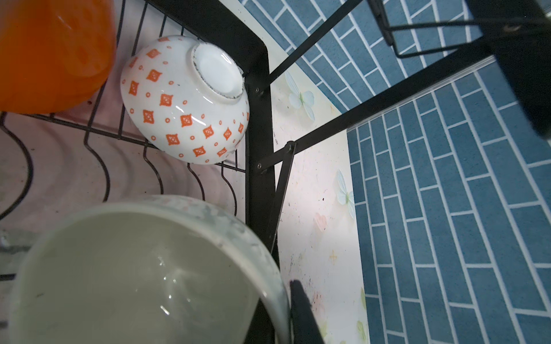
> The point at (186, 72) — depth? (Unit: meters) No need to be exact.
0.15 meters
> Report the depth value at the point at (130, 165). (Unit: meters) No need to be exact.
0.16 meters
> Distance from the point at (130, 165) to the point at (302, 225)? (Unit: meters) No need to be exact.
0.25 meters
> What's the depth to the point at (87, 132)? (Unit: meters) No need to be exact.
0.15 meters
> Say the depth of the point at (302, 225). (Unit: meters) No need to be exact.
0.33 meters
